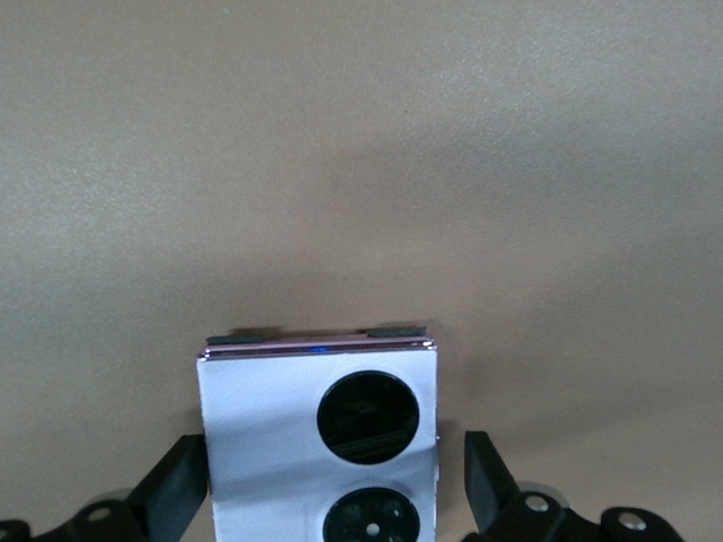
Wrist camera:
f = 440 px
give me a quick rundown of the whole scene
A flat pale object with dark round circles on its face, which looks like a folded phone, sits between two black gripper fingers at the bottom of the frame. Behind it is a plain beige-grey surface with soft shadows and faint shiny patches. Nothing else is on the surface.

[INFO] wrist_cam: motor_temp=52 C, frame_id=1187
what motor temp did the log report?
The log reported a motor temp of 52 C.

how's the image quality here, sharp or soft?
It's a bit soft and grainy, with dull, uneven light across the background.

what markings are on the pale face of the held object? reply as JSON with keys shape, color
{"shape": "circle", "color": "black"}

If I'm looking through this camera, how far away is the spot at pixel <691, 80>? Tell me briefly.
Depth: 14.0 centimetres.

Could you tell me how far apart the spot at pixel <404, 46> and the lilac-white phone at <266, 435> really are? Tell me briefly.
I'd say 12.7 centimetres.

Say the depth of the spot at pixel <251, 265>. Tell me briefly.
I'd say 13.9 centimetres.

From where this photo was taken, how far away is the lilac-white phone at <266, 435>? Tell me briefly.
It's 13.7 centimetres away.

